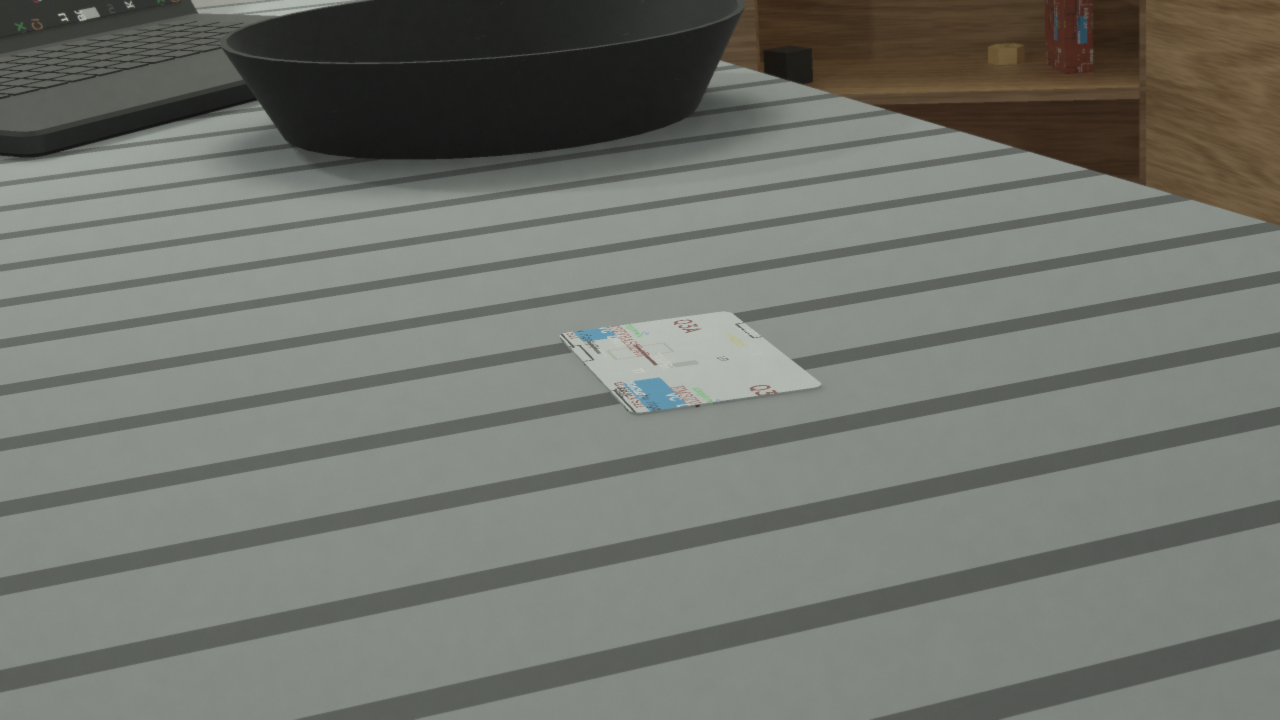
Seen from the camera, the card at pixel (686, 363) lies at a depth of 636 millimetres.
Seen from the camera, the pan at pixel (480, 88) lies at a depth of 924 millimetres.
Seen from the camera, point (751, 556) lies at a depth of 493 millimetres.
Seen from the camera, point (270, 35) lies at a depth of 1071 millimetres.
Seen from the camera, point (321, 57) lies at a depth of 1094 millimetres.
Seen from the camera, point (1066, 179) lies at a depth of 837 millimetres.
